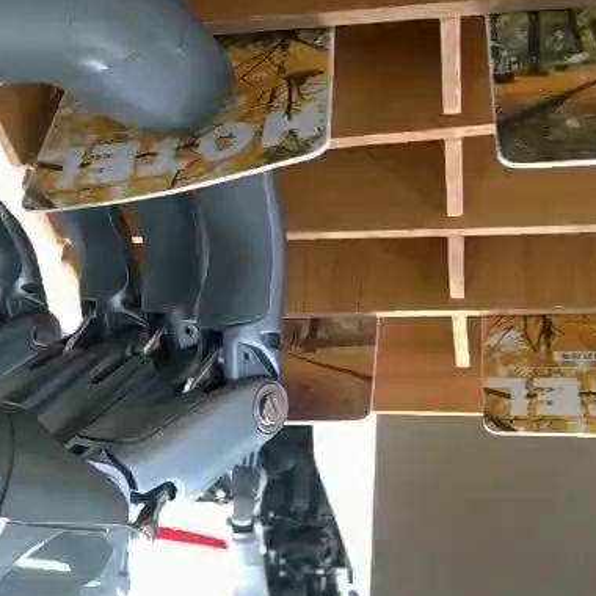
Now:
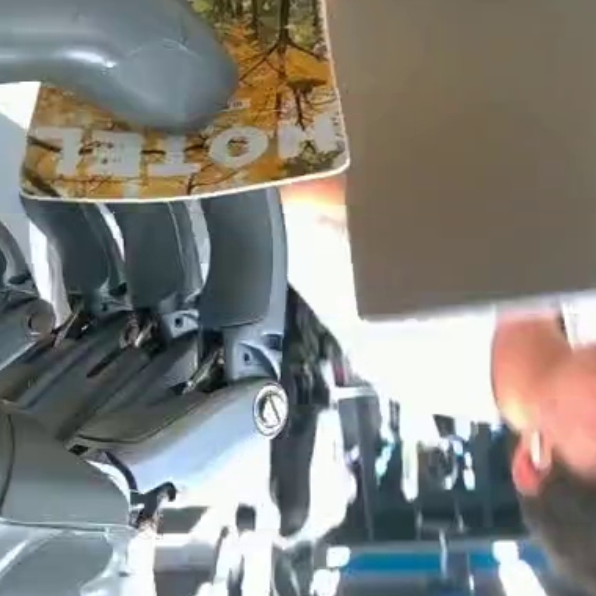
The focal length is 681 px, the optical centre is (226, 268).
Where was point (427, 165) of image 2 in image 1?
[473, 548]
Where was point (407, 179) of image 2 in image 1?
[447, 561]
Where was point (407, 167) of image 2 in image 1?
[448, 544]
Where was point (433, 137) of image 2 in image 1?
[484, 512]
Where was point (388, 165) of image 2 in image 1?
[427, 536]
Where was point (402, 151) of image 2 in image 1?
[445, 522]
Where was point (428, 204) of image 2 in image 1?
out of view
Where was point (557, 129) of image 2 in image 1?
out of view
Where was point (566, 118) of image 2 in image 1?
out of view
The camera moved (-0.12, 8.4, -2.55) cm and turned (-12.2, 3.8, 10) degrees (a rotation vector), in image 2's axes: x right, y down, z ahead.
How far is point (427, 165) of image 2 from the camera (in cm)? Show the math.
Match in image 1: (473, 548)
Lens distortion: small
Corrected for the turn = (473, 548) rotated by (12.2, -3.8, -10) degrees = (440, 348)
Disparity in y = 348 - 165 = 183 px
Pixels from centre = 348 - 268 = 80 px
Depth = (focal length * move down - pixels from centre * move ahead) / disparity = (681 * 8.4 - 80 * (-2.55)) / 183 = (5720.4 - (-204)) / 183 = 5924.4 / 183 = 32.4 cm
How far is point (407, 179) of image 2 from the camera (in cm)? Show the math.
Match in image 1: (447, 561)
Lens distortion: small
Corrected for the turn = (447, 561) rotated by (12.2, -3.8, -10) degrees = (418, 363)
Disparity in y = 363 - 179 = 184 px
Pixels from centre = 363 - 268 = 95 px
Depth = (focal length * move down - pixels from centre * move ahead) / disparity = (681 * 8.4 - 95 * (-2.55)) / 184 = (5720.4 - (-242.25)) / 184 = 5962.65 / 184 = 32.4 cm
